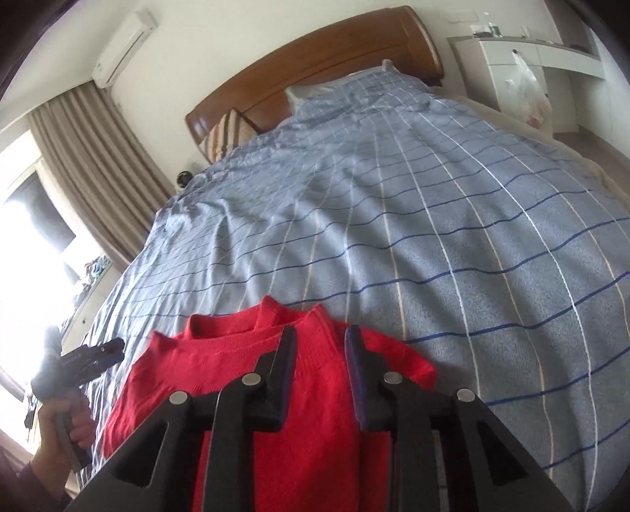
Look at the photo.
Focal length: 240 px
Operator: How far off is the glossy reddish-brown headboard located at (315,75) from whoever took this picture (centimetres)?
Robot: 107.6 cm.
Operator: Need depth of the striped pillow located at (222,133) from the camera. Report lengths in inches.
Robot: 53.3 in.
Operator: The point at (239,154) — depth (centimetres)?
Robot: 107.3 cm.
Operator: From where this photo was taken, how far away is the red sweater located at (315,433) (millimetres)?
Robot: 132 mm.
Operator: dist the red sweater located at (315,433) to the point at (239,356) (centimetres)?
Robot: 11.2 cm.
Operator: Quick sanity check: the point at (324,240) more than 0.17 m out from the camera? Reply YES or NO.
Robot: YES.
